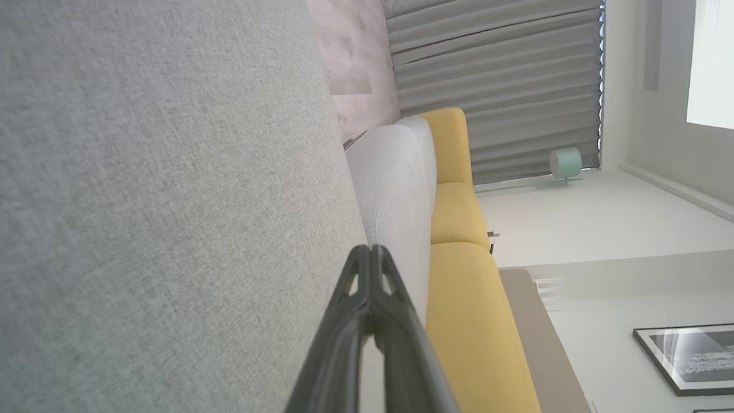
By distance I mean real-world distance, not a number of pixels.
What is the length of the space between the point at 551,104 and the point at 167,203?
12.822 feet

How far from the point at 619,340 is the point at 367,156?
168.1cm

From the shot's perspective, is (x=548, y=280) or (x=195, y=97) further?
(x=548, y=280)

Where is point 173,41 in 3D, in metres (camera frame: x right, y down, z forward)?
(-0.087, -0.074, 0.141)

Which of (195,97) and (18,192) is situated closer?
(18,192)

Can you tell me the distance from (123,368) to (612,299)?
2.430 meters

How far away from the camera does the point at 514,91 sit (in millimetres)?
3333

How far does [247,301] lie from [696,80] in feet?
11.447

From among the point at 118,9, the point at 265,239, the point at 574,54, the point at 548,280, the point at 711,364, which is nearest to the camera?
the point at 118,9

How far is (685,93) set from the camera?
2.430 m

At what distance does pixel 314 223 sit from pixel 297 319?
7.7 cm

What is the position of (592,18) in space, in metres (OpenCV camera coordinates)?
(2.152, -1.792, 2.995)

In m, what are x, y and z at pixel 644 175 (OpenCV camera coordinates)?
(2.599, -0.298, 2.865)

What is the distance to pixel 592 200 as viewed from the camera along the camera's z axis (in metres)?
2.657

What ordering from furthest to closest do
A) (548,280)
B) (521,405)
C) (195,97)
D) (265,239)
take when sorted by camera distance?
(548,280), (521,405), (265,239), (195,97)

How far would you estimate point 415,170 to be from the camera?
1189mm

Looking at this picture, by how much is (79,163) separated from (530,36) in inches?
152.34

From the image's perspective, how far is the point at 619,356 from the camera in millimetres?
1467

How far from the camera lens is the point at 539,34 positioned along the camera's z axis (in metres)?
3.126

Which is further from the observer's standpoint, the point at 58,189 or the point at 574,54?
the point at 574,54

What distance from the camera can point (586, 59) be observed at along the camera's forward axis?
3.113 m

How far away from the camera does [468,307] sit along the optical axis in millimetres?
1183

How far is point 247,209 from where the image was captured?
0.171 metres
